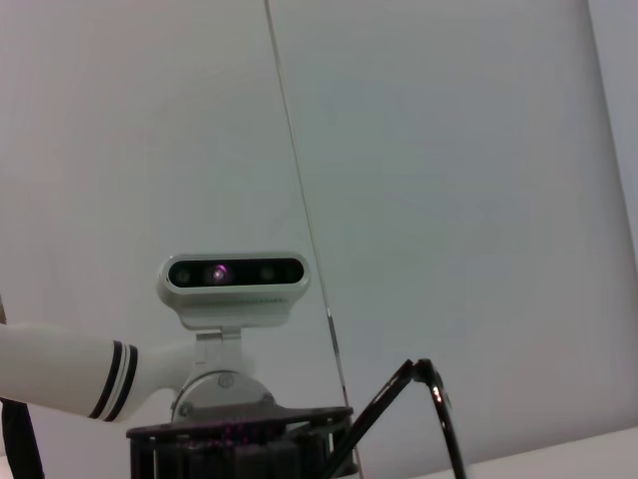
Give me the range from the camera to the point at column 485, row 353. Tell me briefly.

Looks like 792 mm.

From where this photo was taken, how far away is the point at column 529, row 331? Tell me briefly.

Roughly 793 mm.

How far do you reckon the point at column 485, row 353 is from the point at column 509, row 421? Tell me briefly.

That's roughly 95 mm.

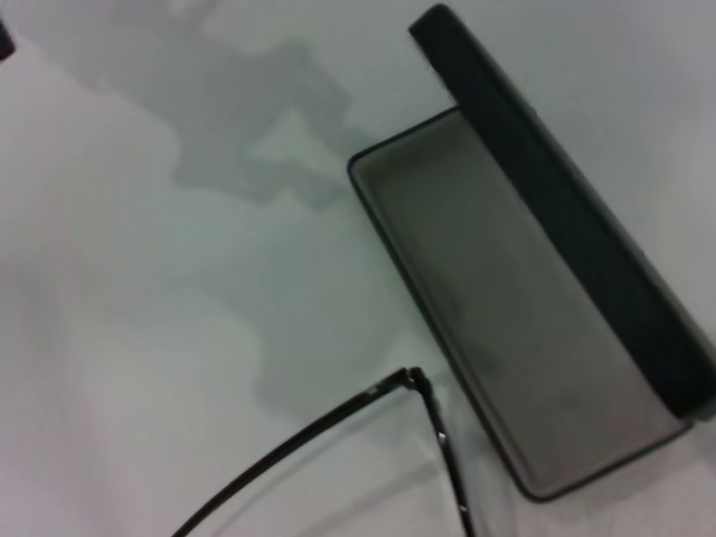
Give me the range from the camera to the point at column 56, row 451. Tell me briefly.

Looks like 286 mm.

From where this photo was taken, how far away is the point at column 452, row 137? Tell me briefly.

Roughly 313 mm.

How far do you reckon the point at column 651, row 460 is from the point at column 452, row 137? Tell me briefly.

That's roughly 159 mm.

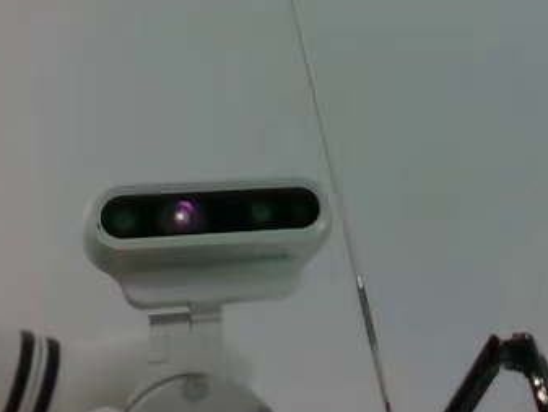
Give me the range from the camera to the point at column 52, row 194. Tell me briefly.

Looks like 784 mm.

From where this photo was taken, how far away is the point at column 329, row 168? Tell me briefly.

Roughly 775 mm.

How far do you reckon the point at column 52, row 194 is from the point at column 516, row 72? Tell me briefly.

That's roughly 376 mm.

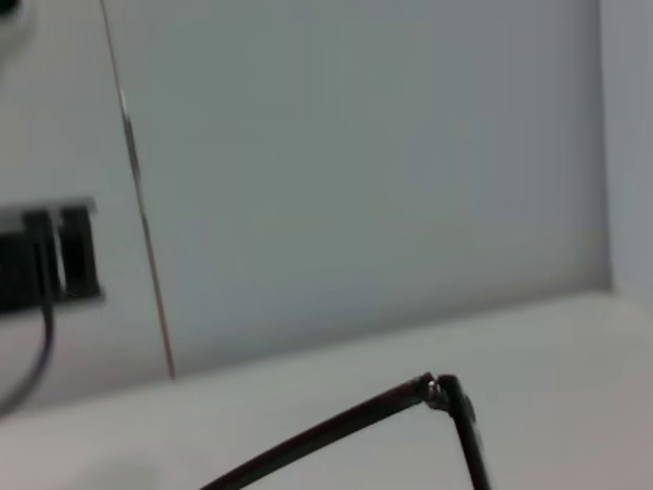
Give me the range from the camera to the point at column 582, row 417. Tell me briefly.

Looks like 628 mm.

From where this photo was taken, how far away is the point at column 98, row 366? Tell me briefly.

Roughly 795 mm.

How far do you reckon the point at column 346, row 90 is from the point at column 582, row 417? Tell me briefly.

That's roughly 316 mm.

